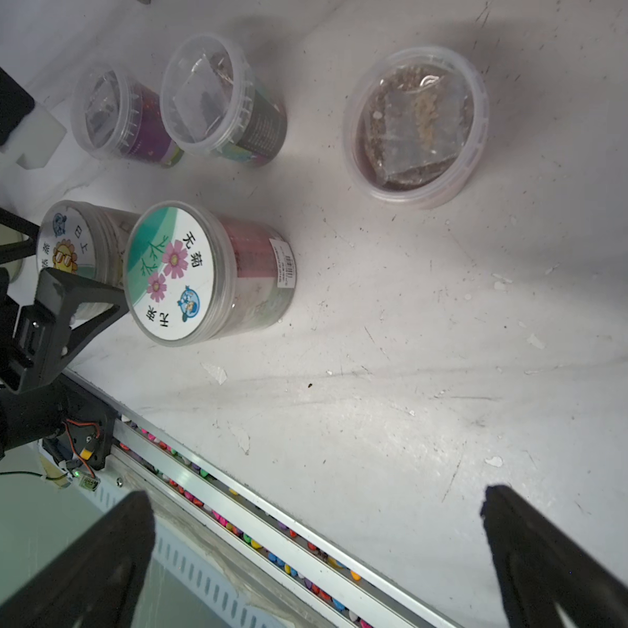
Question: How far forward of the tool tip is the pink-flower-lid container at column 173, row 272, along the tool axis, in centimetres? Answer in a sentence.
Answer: Measured along the approach axis, the fingertips are short of the pink-flower-lid container at column 173, row 272 by 13.5 cm.

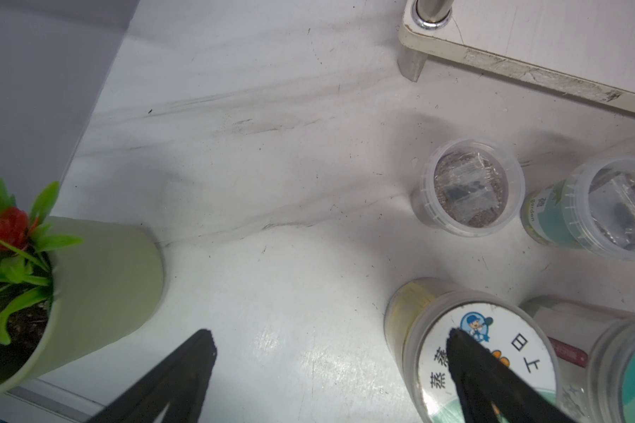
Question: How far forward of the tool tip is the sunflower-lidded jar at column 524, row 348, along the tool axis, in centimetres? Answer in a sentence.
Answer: Measured along the approach axis, the fingertips are short of the sunflower-lidded jar at column 524, row 348 by 2.4 cm.

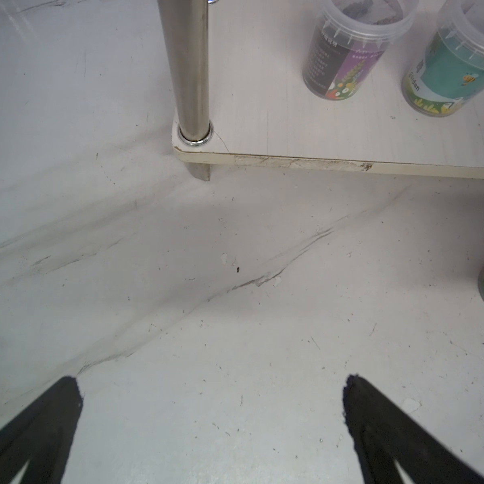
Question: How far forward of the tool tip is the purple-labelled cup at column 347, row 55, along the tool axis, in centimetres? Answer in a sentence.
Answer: Measured along the approach axis, the fingertips are short of the purple-labelled cup at column 347, row 55 by 17.8 cm.

